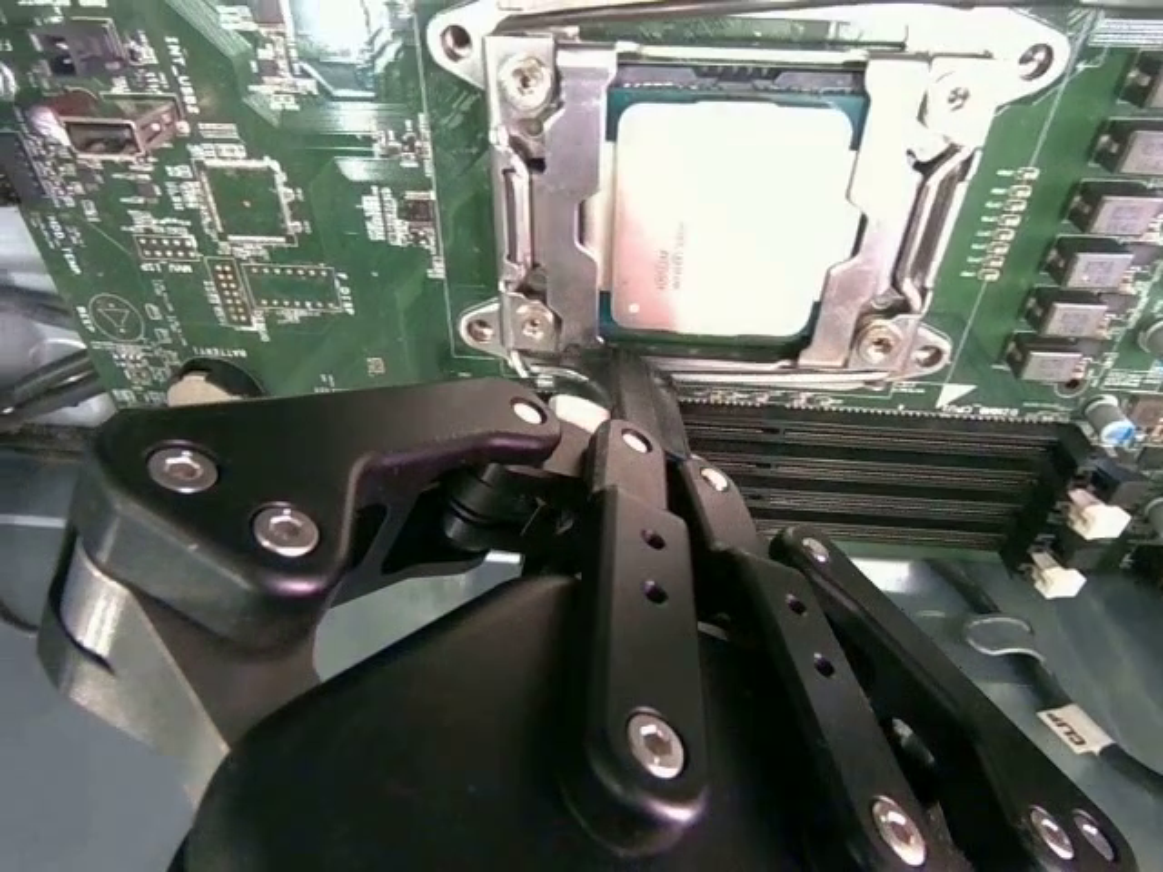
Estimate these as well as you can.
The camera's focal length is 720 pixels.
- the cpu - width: 4.4cm.
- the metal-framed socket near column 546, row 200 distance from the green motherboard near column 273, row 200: 5.7cm.
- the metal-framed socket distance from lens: 13.1cm.
